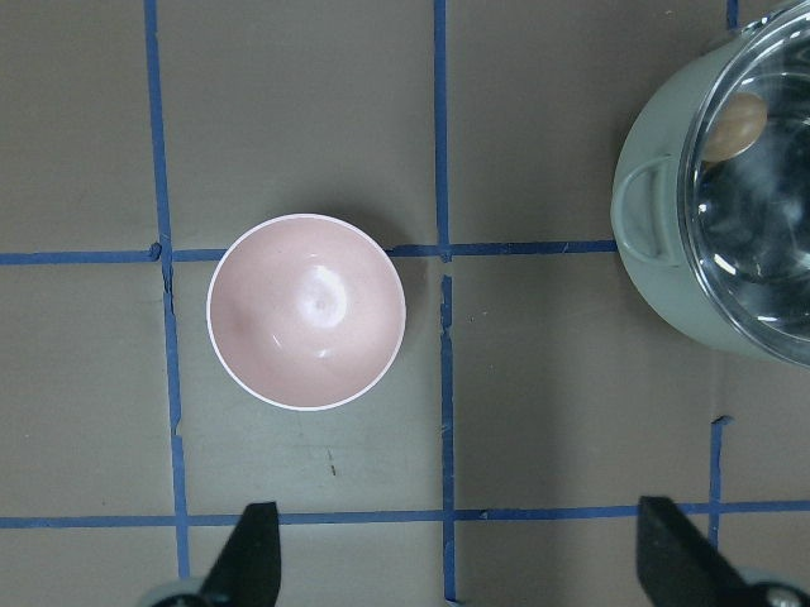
Say how far the tan oval egg seen at [738, 127] is from the pink bowl seen at [308, 300]. Answer: 0.357 m
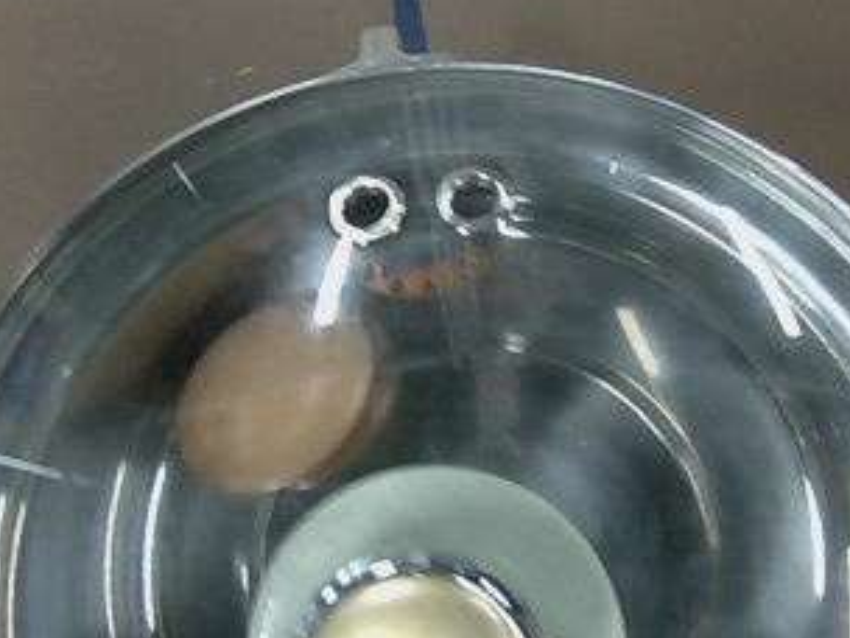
Say how far the tan oval egg seen at [275, 401] is from the lid seen at [398, 535]. Answer: 0.131 m
